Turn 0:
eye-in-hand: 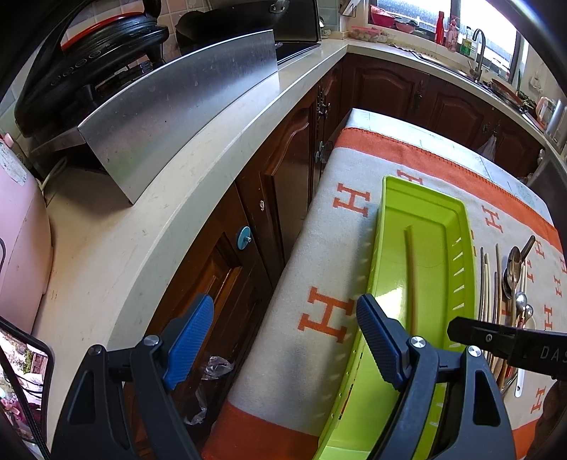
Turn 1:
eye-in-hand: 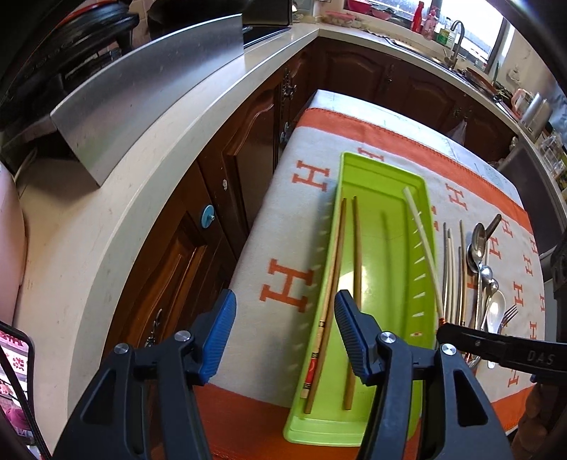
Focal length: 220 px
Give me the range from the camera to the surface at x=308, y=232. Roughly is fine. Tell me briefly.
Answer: 241 millimeters, roughly.
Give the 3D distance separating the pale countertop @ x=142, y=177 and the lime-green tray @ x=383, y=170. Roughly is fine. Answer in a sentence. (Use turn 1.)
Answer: It's about 263 millimeters.
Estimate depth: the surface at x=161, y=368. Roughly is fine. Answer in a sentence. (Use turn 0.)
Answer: The surface at x=161, y=368 sits about 62 millimeters away.
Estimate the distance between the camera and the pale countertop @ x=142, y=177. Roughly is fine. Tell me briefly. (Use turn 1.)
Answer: About 147 millimeters from the camera.
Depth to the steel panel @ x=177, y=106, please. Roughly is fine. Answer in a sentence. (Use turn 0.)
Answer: I'd estimate 165 millimeters.
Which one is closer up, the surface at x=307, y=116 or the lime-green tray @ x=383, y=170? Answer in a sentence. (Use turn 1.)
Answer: The lime-green tray @ x=383, y=170 is nearer the lens.
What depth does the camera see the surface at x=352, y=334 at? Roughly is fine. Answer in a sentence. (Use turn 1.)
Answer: The camera is 84 millimeters from the surface at x=352, y=334.
